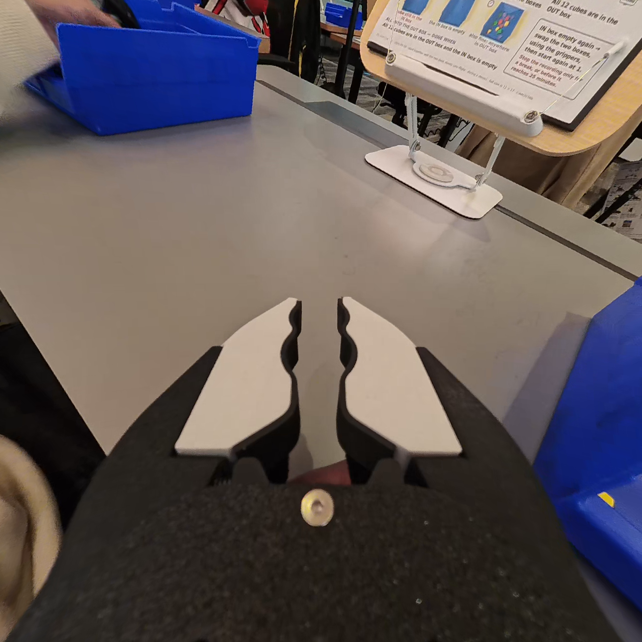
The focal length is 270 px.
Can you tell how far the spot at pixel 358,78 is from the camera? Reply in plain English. The distance from the camera to the spot at pixel 358,78 is 245.0cm.
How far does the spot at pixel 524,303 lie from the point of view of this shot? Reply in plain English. The depth at the spot at pixel 524,303 is 30.5cm.
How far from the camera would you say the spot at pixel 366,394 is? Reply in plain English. From the lens, the spot at pixel 366,394 is about 7.6cm away.
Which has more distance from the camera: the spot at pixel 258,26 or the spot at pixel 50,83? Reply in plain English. Between the spot at pixel 258,26 and the spot at pixel 50,83, the one that lies farther from the camera is the spot at pixel 258,26.
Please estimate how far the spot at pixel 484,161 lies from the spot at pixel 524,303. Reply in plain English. Taking depth into account, the spot at pixel 484,161 and the spot at pixel 524,303 are 150.1cm apart.
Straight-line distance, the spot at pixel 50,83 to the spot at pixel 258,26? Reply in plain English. The actual distance between the spot at pixel 50,83 and the spot at pixel 258,26 is close to 119.4cm.
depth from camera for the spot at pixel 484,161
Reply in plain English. The photo places the spot at pixel 484,161 at a depth of 140.4cm.
